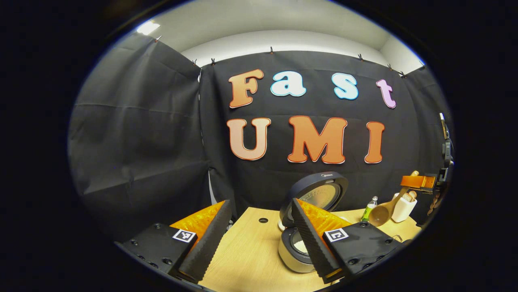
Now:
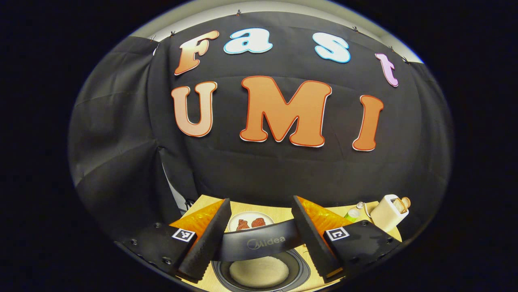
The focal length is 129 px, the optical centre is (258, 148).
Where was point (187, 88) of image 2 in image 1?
[244, 121]
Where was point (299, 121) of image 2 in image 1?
[328, 147]
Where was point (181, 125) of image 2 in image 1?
[235, 150]
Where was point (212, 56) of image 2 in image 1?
[262, 95]
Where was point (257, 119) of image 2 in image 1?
[300, 146]
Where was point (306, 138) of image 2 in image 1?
[333, 157]
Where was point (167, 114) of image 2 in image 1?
[216, 141]
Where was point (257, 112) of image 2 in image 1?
[300, 142]
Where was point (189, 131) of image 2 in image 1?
[244, 155]
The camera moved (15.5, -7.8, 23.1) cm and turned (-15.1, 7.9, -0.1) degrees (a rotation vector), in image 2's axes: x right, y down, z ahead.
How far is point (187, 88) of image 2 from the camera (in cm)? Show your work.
In image 1: (244, 121)
Lens distortion: too large to triangulate
Depth by eye ≈ 55.6 cm
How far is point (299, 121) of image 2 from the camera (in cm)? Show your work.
In image 1: (328, 147)
Lens distortion: too large to triangulate
Depth by eye ≈ 50.2 cm
